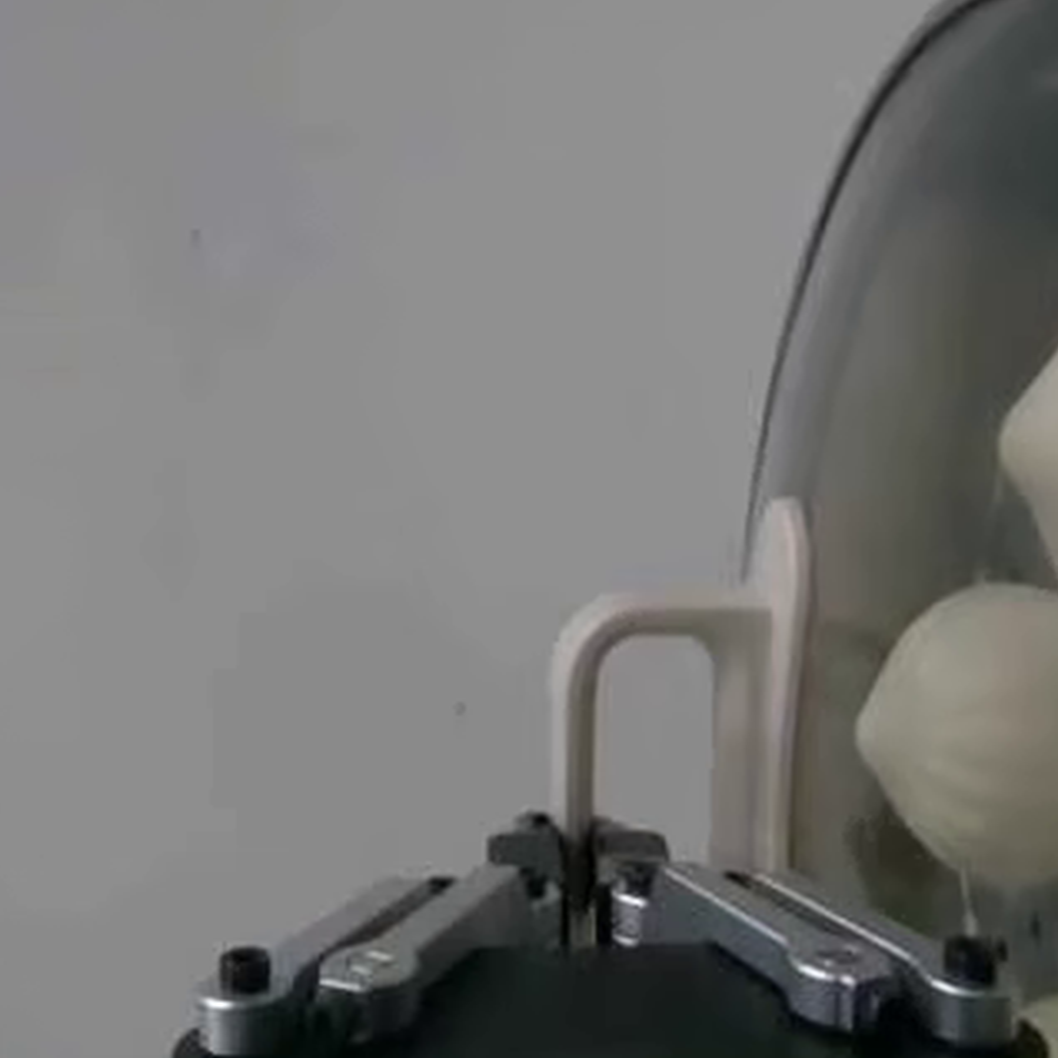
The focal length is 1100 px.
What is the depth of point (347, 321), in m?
0.519
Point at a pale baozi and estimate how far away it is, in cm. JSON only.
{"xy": [983, 733], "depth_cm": 26.5}
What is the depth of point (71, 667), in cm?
54.0
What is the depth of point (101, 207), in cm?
50.8
